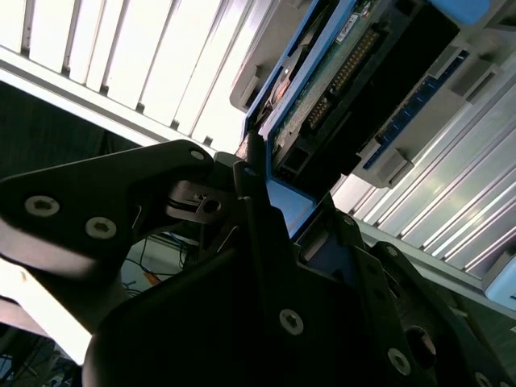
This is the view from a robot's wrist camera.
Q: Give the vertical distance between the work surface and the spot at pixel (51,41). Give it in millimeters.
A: 0
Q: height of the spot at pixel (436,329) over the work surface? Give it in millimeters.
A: 267
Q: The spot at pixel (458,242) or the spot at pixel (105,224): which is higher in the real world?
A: spot at pixel (105,224)
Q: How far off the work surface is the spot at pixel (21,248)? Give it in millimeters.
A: 282
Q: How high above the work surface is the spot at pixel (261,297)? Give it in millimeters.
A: 283
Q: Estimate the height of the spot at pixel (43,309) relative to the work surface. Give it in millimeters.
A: 286
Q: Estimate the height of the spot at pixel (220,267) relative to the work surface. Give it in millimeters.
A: 272
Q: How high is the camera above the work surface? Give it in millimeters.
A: 329
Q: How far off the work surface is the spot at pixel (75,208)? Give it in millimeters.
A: 272
